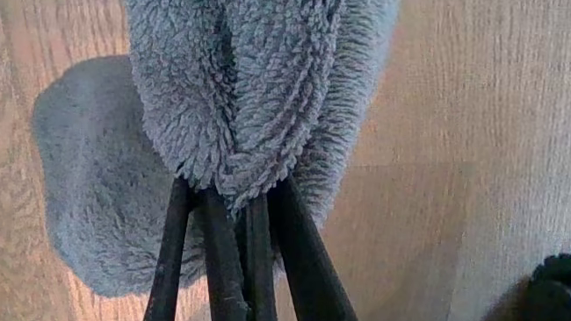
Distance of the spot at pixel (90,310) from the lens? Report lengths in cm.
About 52.0 cm.

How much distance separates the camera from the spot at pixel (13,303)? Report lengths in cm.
About 50.1 cm.

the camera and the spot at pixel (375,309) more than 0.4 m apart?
Yes.

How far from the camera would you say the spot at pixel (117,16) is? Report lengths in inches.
About 16.7 in.

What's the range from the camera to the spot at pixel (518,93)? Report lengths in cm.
About 50.9 cm.

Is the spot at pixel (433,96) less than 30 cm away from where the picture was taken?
No.

